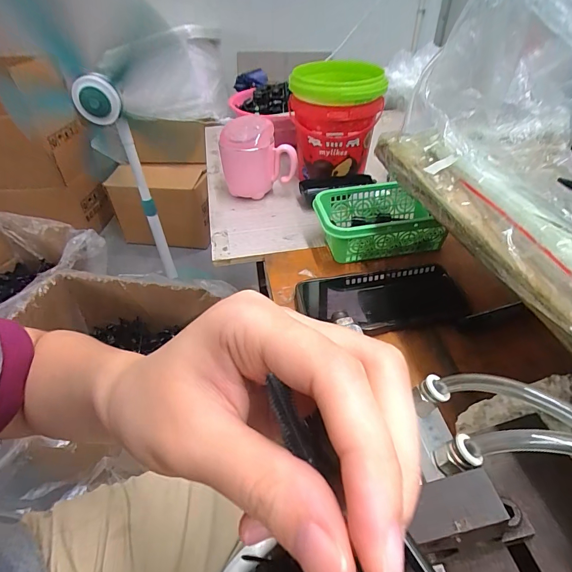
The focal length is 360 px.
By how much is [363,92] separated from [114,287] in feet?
2.214

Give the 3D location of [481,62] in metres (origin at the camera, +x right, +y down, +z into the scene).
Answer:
(0.148, -0.169, 0.272)

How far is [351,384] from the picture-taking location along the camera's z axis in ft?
0.287

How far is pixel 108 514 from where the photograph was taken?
34.9 centimetres

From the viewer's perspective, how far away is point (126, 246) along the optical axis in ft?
5.546

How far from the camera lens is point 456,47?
26.1 cm

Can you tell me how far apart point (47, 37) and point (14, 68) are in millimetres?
1255

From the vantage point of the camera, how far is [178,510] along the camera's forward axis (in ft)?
1.177

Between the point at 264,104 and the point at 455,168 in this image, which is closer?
the point at 455,168

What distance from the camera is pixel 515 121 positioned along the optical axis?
304 mm

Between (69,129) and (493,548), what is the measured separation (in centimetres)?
198.1

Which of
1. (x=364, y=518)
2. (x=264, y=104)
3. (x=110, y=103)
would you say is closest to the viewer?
(x=364, y=518)

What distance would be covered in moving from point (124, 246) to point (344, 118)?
1485mm

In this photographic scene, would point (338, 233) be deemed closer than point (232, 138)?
Yes

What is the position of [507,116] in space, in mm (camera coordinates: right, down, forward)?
(185, -142, 300)

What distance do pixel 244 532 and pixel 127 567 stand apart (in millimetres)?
310

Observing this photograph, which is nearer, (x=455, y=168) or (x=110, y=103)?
(x=455, y=168)

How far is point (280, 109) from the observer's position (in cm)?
63.5

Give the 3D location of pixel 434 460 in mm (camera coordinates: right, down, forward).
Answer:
(70, 83, 169)

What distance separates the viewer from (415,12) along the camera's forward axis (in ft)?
4.537

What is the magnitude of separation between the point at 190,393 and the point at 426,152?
0.969ft

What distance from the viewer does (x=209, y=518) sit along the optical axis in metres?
0.357

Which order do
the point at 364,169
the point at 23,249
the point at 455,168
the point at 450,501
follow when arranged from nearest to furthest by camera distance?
the point at 450,501
the point at 455,168
the point at 364,169
the point at 23,249
